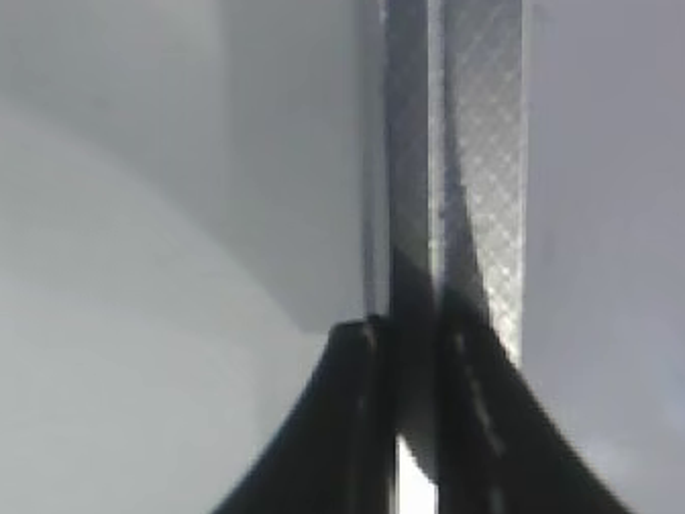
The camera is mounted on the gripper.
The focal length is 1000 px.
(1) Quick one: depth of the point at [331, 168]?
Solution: Approx. 16 cm.
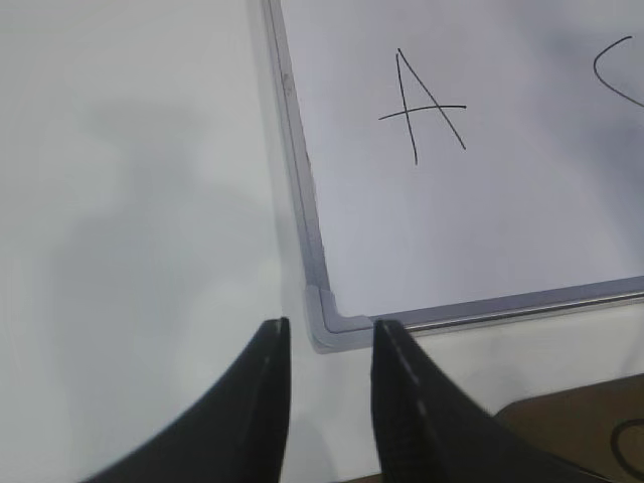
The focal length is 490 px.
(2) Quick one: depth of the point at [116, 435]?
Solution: Approx. 36 cm.
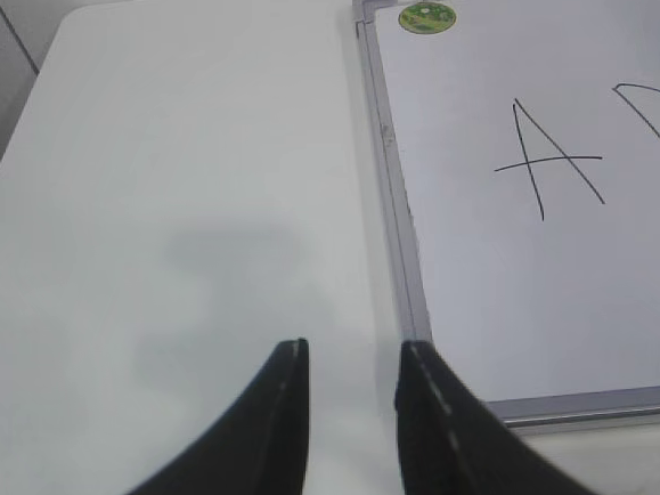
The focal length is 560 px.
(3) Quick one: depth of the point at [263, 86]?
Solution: Approx. 57 cm.
